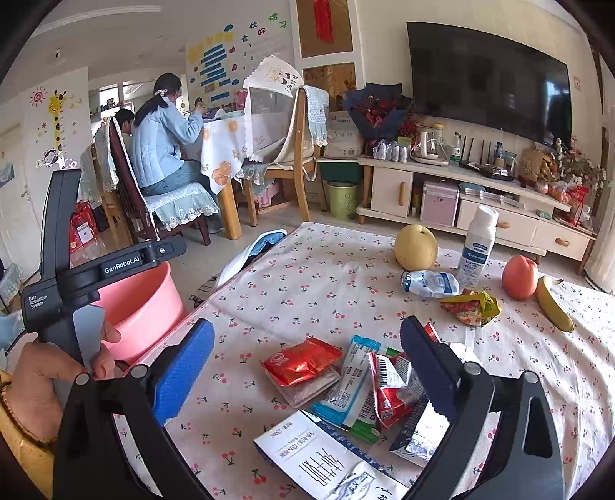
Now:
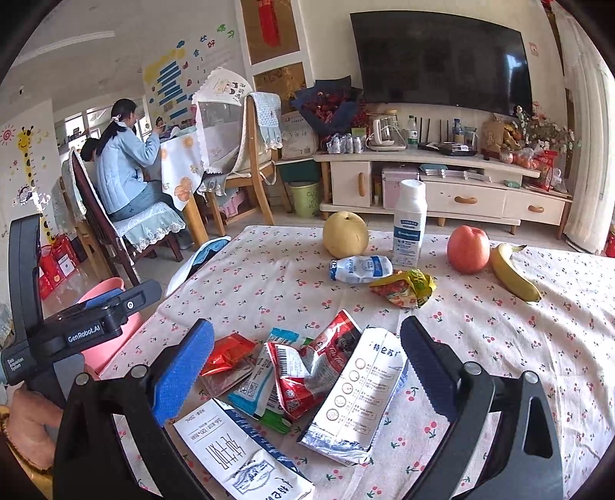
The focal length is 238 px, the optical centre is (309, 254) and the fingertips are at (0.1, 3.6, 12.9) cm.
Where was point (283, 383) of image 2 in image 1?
[381, 394]
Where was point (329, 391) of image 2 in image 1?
[422, 401]
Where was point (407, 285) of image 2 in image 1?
[479, 306]
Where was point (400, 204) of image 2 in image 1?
[475, 228]
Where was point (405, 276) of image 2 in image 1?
[481, 297]
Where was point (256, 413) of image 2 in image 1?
[344, 424]
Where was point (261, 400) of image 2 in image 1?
[353, 410]
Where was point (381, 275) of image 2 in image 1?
[451, 292]
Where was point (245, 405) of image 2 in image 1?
[333, 416]
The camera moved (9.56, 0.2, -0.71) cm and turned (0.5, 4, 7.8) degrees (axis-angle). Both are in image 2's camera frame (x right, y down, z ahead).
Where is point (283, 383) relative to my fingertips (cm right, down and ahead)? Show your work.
Match in image 1: (381, 394)
Lens distortion: too large to triangulate
Estimated depth ≈ 19.6 cm
Right of the camera ≈ -2.4 cm
Down from the camera ≈ 11.9 cm
Offset = (right, down, depth) − fingertips = (-2.4, 11.9, 19.6) − (0.1, 3.6, 12.9) = (-2.5, 8.3, 6.7) cm
If I closed now, would that point be between the fingertips? no
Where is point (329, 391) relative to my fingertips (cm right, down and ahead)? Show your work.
Match in image 1: (422, 401)
Lens distortion: too large to triangulate
Estimated depth ≈ 18.2 cm
Right of the camera ≈ 1.8 cm
Down from the camera ≈ 11.9 cm
Offset = (right, down, depth) − fingertips = (1.8, 11.9, 18.2) − (0.1, 3.6, 12.9) = (1.7, 8.3, 5.3) cm
If I closed now, would that point be between the fingertips? no
